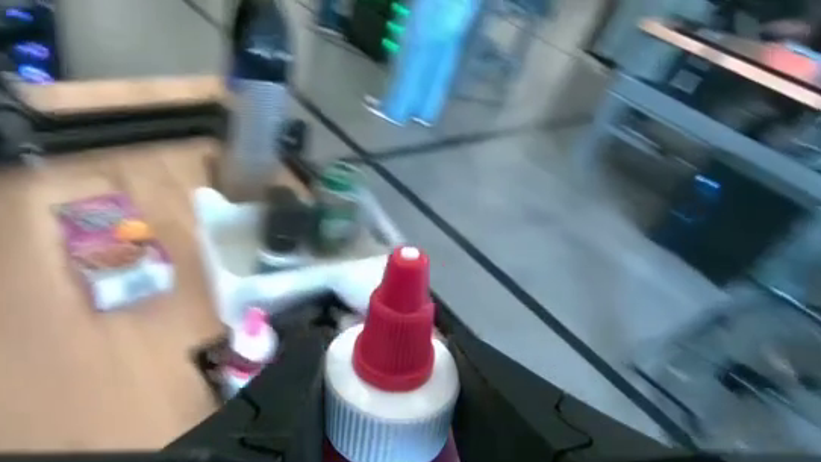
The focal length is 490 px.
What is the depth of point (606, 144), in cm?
333.3
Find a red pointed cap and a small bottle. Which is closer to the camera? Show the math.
Red pointed cap: at (394, 343), depth ~ 8.5 cm
Small bottle: at (252, 346), depth ~ 36.2 cm
Compare the depths: 8.5 < 36.2
Closer: red pointed cap
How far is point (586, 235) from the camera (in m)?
2.45
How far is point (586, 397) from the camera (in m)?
1.67
